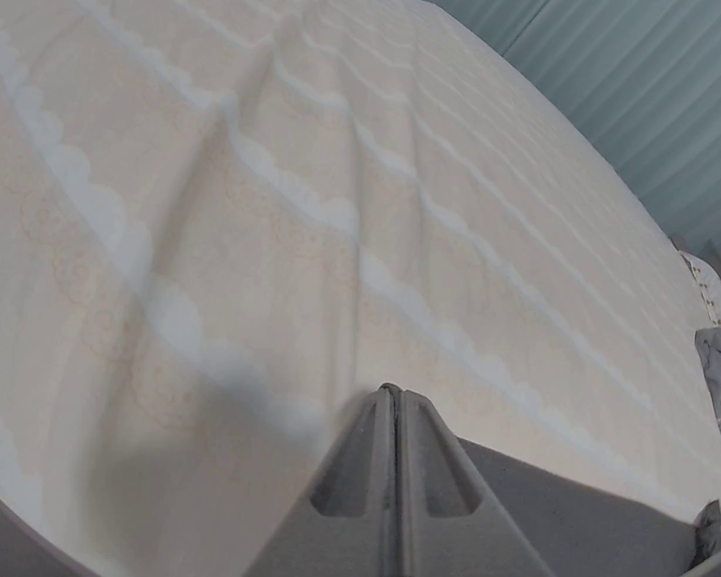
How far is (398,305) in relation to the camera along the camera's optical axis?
0.138 meters

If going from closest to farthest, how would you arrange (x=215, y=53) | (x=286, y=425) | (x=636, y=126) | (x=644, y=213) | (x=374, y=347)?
(x=286, y=425)
(x=374, y=347)
(x=215, y=53)
(x=644, y=213)
(x=636, y=126)

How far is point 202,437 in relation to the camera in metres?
0.085

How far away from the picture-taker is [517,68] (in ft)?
3.466

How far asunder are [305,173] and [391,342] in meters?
0.090

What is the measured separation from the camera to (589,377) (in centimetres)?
18.3

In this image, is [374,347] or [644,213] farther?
[644,213]

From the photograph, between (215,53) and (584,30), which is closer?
(215,53)

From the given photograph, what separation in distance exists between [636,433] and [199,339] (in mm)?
308

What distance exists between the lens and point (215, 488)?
0.080m

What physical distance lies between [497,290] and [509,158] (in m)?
0.198

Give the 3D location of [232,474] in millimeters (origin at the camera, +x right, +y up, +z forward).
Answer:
(-39, -57, 84)

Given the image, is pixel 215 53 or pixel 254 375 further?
pixel 215 53

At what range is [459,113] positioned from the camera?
28.5cm

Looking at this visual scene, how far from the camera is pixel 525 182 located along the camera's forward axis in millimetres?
281

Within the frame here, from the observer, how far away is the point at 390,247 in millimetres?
150

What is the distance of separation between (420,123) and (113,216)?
0.738 feet

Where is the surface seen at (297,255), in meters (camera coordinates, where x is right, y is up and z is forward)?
(-0.026, 0.013, 0.125)

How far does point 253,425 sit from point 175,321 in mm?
42

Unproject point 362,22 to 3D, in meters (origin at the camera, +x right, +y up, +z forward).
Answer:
(-0.006, 0.338, 0.304)

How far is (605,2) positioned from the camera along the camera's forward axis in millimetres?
666

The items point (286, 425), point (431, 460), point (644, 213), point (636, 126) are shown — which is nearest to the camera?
point (431, 460)

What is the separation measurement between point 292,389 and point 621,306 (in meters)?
0.350
